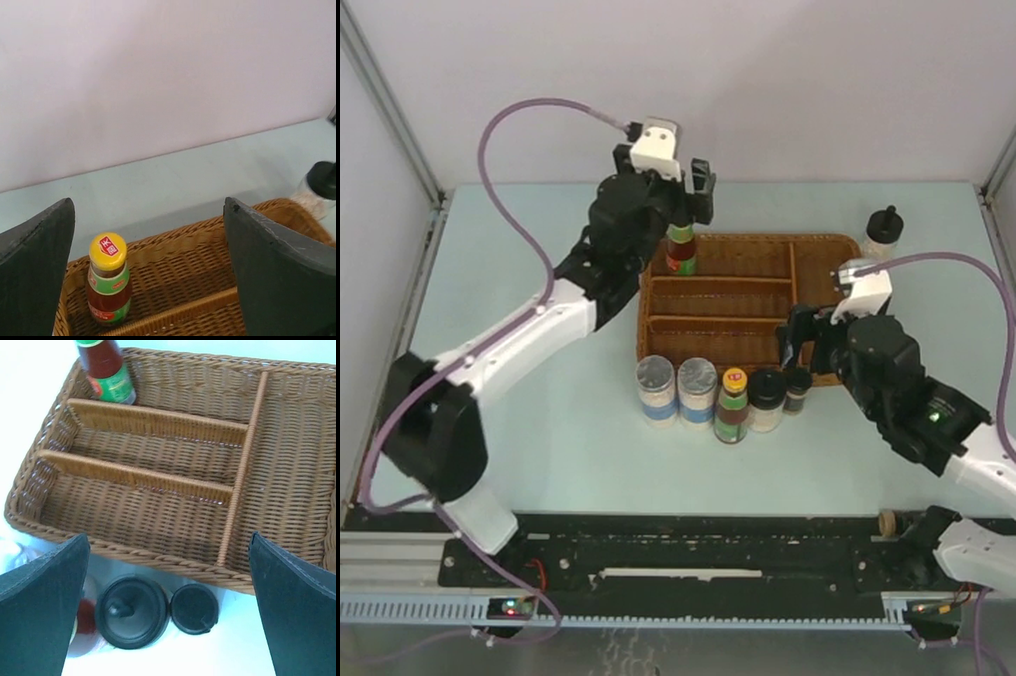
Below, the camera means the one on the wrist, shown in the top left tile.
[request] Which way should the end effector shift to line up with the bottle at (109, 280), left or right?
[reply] It's left for the bottle at (109, 280).
